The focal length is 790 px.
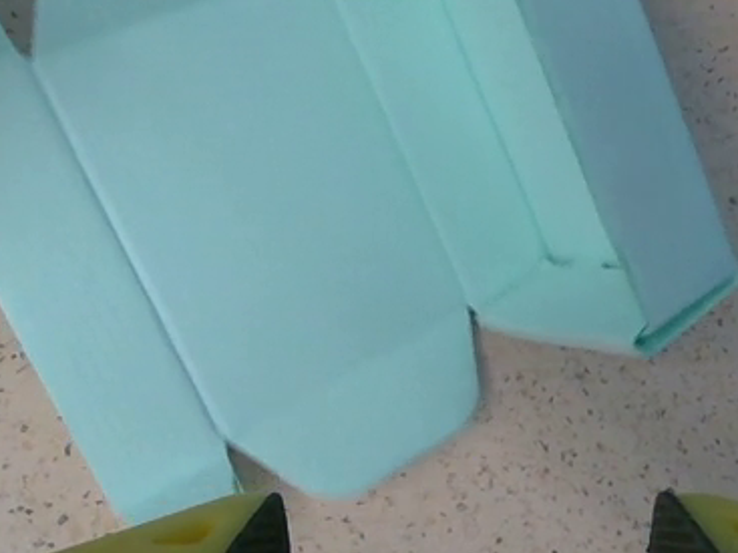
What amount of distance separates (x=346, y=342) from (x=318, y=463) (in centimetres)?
4.2

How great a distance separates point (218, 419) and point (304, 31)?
0.449 feet

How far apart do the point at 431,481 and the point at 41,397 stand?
14.1 cm

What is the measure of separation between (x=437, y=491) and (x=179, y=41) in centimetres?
18.0

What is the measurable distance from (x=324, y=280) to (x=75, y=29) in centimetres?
11.3

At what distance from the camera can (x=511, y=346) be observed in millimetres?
303

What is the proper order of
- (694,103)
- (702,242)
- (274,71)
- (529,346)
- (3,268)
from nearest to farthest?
(702,242) → (3,268) → (274,71) → (529,346) → (694,103)

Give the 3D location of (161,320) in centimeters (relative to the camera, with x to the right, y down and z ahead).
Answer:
(-6.7, 1.4, 26.8)

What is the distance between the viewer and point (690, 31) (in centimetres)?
34.6

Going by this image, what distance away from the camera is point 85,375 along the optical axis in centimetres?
26.1

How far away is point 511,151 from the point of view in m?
0.294

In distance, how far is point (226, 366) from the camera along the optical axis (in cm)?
27.3

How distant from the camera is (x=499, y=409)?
29.7 cm

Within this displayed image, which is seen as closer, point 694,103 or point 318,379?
point 318,379

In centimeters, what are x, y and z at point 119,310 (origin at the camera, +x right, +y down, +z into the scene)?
(-7.9, 1.1, 26.4)

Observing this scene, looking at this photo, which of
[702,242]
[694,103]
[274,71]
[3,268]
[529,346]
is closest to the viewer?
[702,242]

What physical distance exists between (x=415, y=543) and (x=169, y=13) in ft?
0.655

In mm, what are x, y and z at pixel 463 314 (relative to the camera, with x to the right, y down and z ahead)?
(36, 14, 297)

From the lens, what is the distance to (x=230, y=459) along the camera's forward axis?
0.279 metres

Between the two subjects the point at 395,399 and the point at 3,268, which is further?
the point at 395,399

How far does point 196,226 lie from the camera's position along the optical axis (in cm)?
26.9

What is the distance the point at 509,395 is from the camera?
29.9 cm
